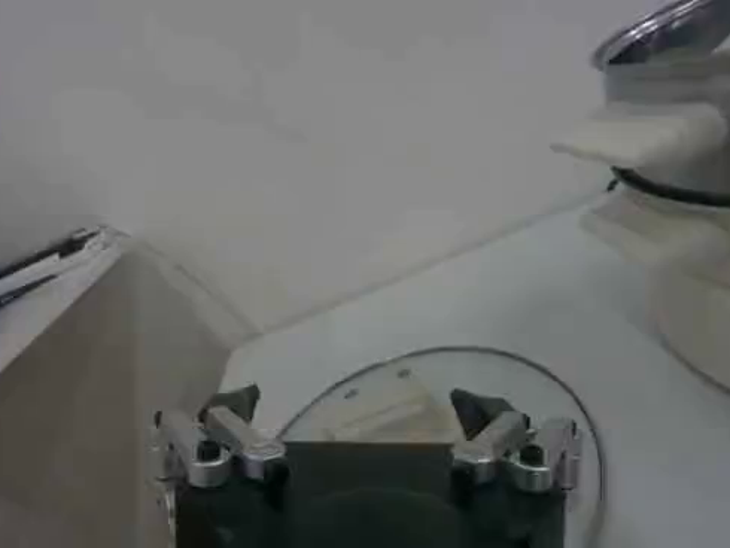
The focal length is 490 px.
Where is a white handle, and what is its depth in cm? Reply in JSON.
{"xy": [660, 239], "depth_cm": 26.6}
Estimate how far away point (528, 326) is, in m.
0.47
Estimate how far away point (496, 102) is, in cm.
58.7
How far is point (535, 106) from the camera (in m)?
0.59
